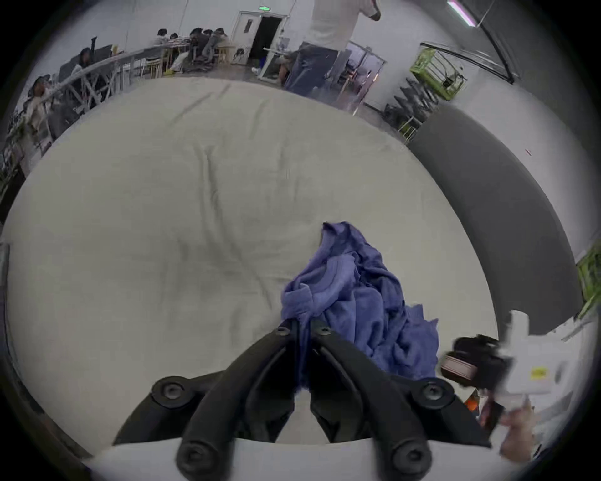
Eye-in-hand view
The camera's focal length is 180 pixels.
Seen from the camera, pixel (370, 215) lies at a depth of thirty-eight centimetres.
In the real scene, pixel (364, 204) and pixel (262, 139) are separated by thirty centimetres, point to point.
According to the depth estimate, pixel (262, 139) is forty centimetres from the camera.
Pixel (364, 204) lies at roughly forty centimetres from the camera.
